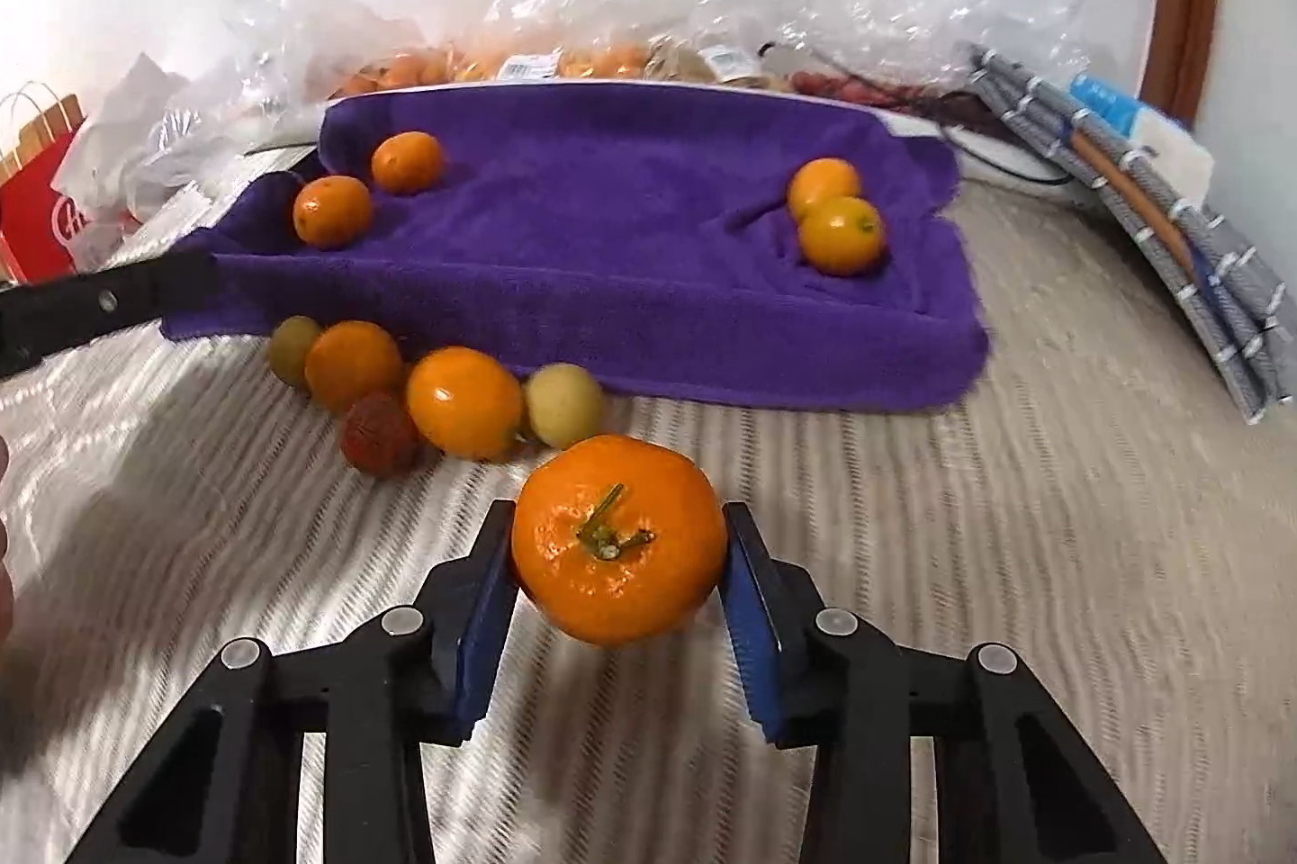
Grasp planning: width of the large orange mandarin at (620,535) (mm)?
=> 40 millimetres
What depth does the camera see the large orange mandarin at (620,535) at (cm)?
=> 9.3 centimetres
